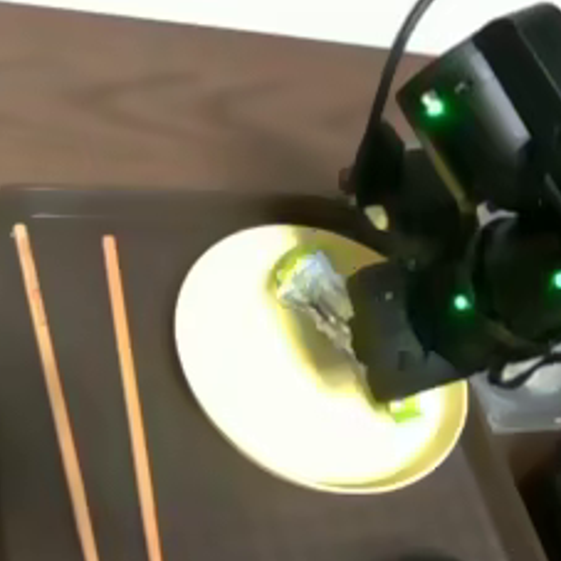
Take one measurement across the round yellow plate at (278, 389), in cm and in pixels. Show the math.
True span ≈ 18.0 cm
Edge pixels: (230, 237), (393, 488)
Apparent span = √((393 - 230)² + (488 - 237)²) = 299 px
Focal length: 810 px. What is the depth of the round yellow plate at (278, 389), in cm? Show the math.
Depth = focal length · true span / apparent span = 810 · 18.0 / 299 = 48.8 cm
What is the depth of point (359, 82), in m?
0.679
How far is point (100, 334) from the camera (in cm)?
45.1
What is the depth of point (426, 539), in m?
0.443
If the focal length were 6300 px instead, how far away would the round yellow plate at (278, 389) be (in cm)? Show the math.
Depth = focal length · true span / apparent span = 6300 · 18.0 / 299 = 379.3 cm
